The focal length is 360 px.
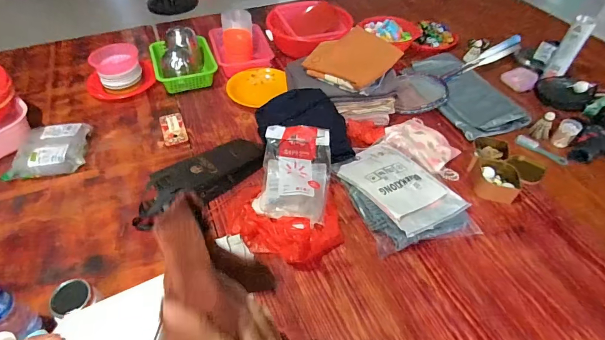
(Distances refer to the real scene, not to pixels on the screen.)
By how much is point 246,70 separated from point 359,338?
1003 millimetres

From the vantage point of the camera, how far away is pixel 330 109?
1077 millimetres

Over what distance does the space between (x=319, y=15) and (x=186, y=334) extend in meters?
1.475

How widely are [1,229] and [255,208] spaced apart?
674 mm

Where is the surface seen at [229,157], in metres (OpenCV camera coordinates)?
(-0.208, -0.035, 1.011)

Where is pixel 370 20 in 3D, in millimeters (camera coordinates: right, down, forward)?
(278, -619, 1538)

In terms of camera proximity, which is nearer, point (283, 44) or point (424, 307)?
point (424, 307)

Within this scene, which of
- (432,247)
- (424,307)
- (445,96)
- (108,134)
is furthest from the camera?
(445,96)

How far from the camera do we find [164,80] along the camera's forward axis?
1.274 metres

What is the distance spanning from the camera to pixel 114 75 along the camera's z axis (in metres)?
1.309

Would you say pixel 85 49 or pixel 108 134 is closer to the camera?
pixel 108 134

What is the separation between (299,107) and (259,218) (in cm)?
36.1

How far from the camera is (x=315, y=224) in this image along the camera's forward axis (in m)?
0.915

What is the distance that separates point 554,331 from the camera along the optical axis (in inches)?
32.45

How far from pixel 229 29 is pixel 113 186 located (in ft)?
2.407

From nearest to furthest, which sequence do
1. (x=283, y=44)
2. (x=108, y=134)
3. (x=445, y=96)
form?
(x=108, y=134) < (x=445, y=96) < (x=283, y=44)

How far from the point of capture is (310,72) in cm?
116.5

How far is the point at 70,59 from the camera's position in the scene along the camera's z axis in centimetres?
152.7

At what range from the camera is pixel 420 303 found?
0.833 m

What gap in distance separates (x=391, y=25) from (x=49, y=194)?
1373mm

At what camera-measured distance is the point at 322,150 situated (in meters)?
0.957

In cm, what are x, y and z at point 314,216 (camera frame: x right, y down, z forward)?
(2.6, 11.8, 93.0)

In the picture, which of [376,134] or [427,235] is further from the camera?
[376,134]
